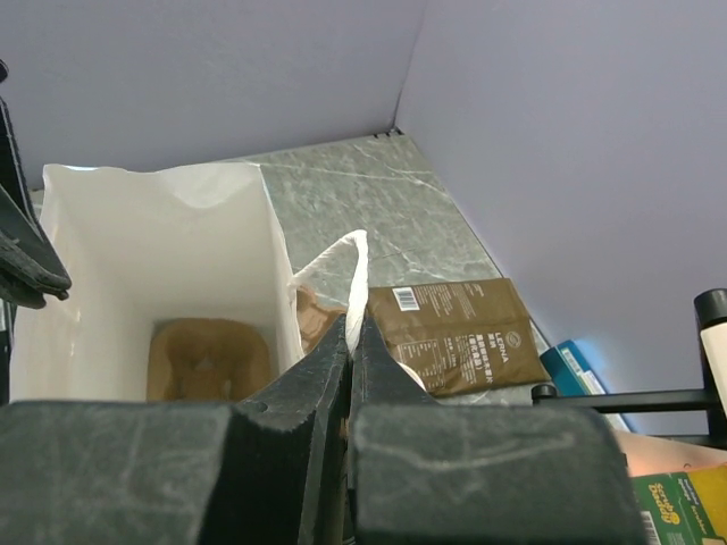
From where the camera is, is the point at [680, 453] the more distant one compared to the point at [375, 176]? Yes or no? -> no
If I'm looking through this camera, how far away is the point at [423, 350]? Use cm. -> 66.1 centimeters
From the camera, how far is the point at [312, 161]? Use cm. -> 87.3 centimeters
